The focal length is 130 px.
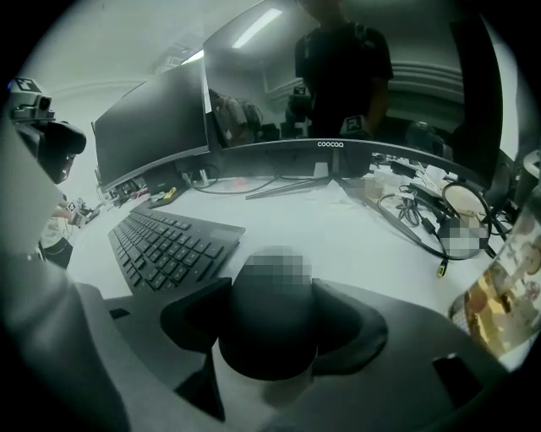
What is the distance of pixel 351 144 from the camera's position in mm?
169

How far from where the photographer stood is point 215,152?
338 millimetres

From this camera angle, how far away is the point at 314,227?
0.174 meters

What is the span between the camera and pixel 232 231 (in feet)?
0.492

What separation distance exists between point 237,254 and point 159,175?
0.522 metres

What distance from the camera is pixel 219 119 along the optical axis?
0.929 ft

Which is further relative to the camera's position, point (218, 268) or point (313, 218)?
point (313, 218)

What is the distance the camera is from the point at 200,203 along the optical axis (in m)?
0.305

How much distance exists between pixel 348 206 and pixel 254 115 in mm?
269

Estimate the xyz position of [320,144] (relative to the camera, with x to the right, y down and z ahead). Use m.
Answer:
(0.086, -0.125, 0.197)

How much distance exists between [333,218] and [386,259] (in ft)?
0.314

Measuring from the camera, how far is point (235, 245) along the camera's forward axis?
13.5 centimetres

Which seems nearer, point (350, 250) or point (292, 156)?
point (350, 250)

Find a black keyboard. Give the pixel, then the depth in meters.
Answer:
[166,241], 0.146 meters

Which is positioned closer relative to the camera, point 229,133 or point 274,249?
point 274,249

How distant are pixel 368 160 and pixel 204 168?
0.548 meters

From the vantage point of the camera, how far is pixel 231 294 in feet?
0.316

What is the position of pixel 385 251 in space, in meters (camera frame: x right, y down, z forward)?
(0.134, 0.042, 0.118)

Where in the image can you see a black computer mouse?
(268, 333)
